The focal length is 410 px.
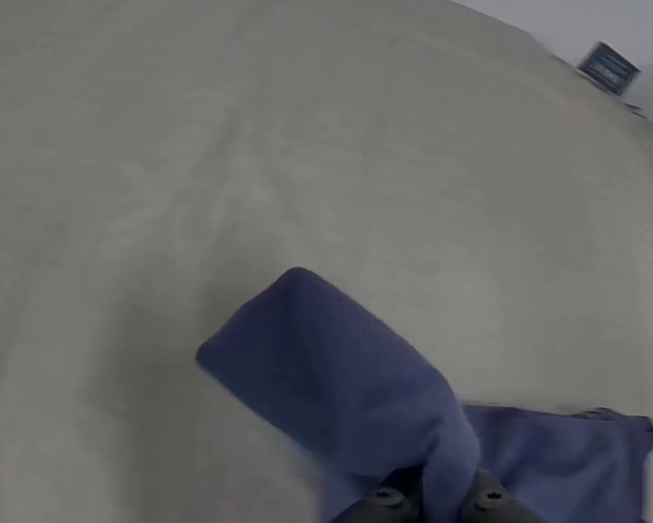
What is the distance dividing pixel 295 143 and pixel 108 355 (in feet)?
0.806

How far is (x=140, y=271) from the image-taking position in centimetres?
27.6

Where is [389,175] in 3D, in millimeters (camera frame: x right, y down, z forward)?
(60, -86, 398)

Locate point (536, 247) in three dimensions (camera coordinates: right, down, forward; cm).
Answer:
(23.0, -1.8, 40.9)

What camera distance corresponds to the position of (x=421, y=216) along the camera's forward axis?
0.381 meters

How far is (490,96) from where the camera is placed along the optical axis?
578 millimetres

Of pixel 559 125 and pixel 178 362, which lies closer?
pixel 178 362

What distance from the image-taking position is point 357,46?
0.533 metres

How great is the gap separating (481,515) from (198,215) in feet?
0.948

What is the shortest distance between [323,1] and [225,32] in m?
0.231

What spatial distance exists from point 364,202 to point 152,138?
20.2 centimetres

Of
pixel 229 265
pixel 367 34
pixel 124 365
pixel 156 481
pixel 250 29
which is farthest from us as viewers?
pixel 367 34

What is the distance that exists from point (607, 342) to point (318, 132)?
38.5cm

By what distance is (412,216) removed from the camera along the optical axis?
0.377 meters

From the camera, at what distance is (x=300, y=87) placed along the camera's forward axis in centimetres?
43.6

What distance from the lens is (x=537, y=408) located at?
0.301 meters

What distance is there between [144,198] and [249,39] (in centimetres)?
27.4

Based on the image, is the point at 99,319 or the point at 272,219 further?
the point at 272,219

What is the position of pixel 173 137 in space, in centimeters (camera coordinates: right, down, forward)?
(-14.1, -11.0, 34.7)

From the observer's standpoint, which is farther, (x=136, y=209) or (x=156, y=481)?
(x=136, y=209)

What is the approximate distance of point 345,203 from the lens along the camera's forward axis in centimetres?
36.2

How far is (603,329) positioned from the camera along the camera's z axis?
37.4cm

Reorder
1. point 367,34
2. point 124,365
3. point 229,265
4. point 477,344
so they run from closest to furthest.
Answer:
point 124,365, point 229,265, point 477,344, point 367,34
